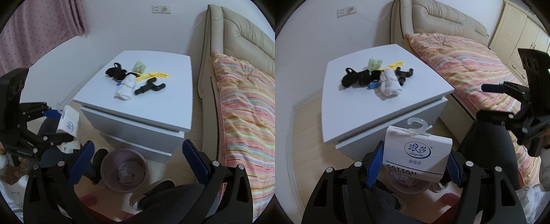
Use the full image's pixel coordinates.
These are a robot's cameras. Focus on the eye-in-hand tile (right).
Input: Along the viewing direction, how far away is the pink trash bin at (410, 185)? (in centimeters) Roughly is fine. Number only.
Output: 49
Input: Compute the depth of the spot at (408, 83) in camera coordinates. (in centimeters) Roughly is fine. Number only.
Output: 26
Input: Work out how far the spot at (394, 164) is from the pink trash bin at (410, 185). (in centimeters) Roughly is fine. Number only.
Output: 51
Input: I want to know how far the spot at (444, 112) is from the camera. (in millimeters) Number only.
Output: 642
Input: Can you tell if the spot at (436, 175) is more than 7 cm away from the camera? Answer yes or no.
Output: Yes
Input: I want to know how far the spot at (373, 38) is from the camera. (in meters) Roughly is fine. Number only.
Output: 0.73
